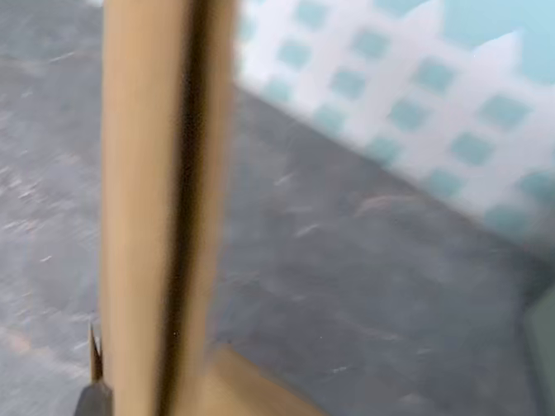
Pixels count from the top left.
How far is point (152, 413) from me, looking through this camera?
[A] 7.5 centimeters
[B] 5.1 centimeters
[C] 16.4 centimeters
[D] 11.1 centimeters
A
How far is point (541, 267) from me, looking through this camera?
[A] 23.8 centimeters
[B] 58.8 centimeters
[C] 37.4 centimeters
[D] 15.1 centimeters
B
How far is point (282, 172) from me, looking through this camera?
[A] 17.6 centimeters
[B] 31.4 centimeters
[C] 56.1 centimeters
C
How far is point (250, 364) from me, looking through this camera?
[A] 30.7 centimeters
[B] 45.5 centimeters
B
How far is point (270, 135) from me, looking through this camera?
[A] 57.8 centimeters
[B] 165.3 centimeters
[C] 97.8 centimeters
A
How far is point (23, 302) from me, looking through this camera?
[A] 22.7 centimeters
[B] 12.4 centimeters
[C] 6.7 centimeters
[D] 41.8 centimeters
D
